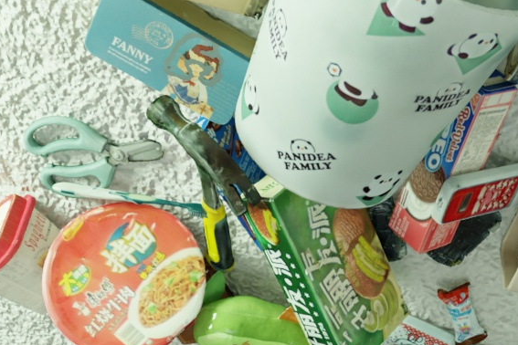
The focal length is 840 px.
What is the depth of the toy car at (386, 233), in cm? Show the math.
Edges: (380, 203), (397, 260)
Physical size ≈ 7.1 cm
Apparent size = √((397 − 380)² + (260 − 203)²) = 59 px
Distance from the camera = focal length × physical size ÷ apparent size = 840 × 7.1 ÷ 59 = 101.1 cm
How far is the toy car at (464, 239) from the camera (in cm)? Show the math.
Edges: (439, 263), (494, 212)
Physical size ≈ 8.7 cm
Apparent size = √((494 − 439)² + (263 − 212)²) = 75 px
Distance from the camera = focal length × physical size ÷ apparent size = 840 × 8.7 ÷ 75 = 97.4 cm
